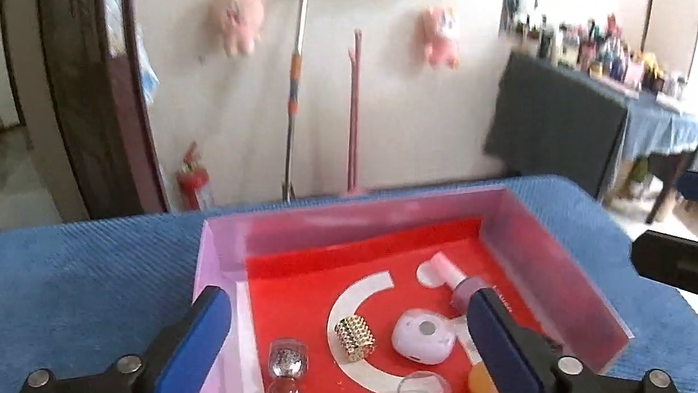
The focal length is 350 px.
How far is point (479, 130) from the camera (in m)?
1.591
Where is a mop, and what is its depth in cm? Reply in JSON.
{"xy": [294, 90], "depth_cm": 110.3}
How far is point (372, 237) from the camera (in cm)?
34.7
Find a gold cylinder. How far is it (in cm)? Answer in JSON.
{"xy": [357, 336], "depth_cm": 26.2}
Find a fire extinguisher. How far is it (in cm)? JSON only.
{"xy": [191, 175], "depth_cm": 122.1}
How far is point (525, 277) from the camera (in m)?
0.328
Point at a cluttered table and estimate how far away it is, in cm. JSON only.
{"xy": [605, 118], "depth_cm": 94.5}
